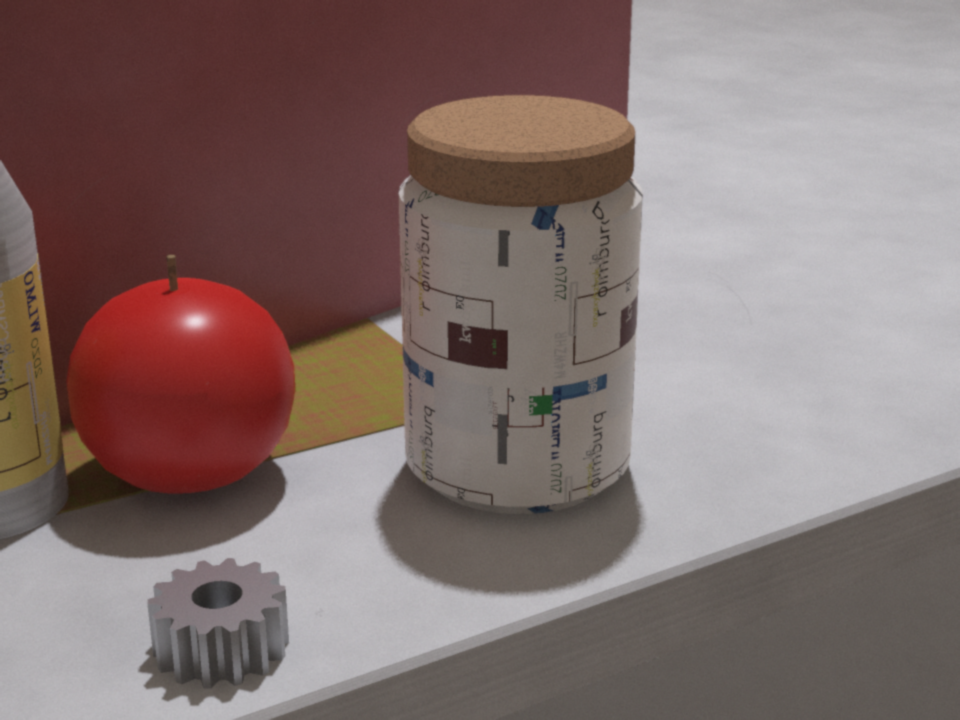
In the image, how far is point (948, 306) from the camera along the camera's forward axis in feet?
1.91

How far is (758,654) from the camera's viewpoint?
5.712 feet

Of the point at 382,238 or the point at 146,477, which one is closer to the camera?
the point at 146,477

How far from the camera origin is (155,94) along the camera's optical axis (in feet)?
1.56

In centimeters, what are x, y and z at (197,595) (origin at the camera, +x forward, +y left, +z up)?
(37.3, 7.1, -5.9)

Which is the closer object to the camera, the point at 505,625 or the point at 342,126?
the point at 505,625

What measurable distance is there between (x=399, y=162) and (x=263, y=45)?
8.0cm

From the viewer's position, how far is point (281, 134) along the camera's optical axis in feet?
1.69

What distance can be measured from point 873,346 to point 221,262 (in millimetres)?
239

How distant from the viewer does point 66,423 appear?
487 millimetres

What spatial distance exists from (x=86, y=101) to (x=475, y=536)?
7.09 inches

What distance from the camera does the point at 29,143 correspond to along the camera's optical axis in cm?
44.8

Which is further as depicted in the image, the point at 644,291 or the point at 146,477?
the point at 644,291

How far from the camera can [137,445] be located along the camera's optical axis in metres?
0.41

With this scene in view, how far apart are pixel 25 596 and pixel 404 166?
0.762ft

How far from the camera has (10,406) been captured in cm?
41.0

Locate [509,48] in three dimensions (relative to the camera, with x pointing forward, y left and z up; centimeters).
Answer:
(58.1, -1.2, 12.2)

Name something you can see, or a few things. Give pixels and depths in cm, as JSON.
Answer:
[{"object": "gear", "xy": [218, 622], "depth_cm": 35.8}]
